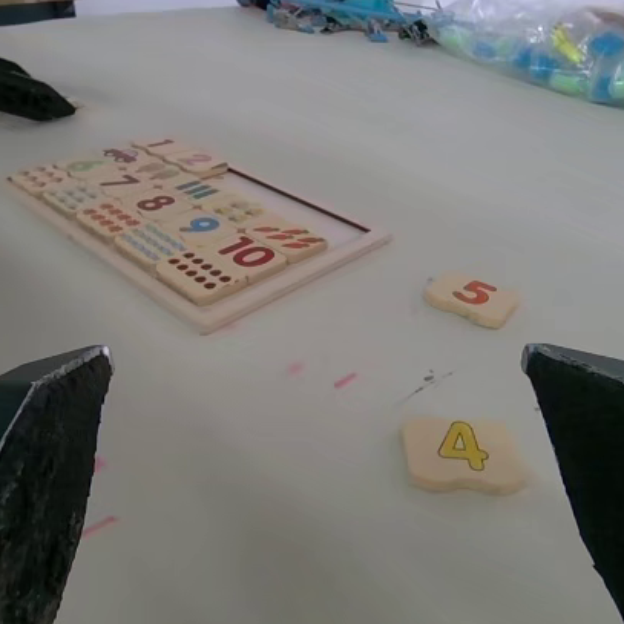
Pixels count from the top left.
Tell me how far it is between the colourful light-wood puzzle board seen at [215, 243] and the tile seen at [453, 454].
Looks like 6.1in.

How long would the tile seen at [453, 454] be if I held it up to a ruler?
About 1.5in, I think.

Check which of the tile seen at [453, 454] and the colourful light-wood puzzle board seen at [215, 243] is farther from the camera.
The colourful light-wood puzzle board.

